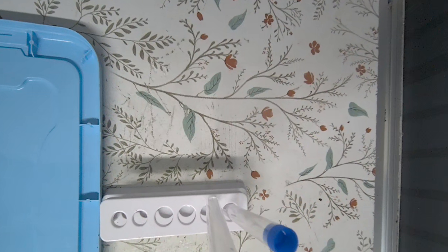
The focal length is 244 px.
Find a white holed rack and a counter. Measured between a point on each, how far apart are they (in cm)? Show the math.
White holed rack: at (124, 234), depth: about 22.6 cm
Counter: at (275, 97), depth: about 31.2 cm
Gap across the image: about 20.7 cm
Depth gap = 31.2 - 22.6 = 8.6 cm
Straight-line distance = sqrt(gap across the image^2 + depth gap^2) = sqrt(20.7^2 + 8.6^2) = 22.4 cm
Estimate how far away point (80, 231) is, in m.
0.26
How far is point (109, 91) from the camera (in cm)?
27.2
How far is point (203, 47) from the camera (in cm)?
29.5
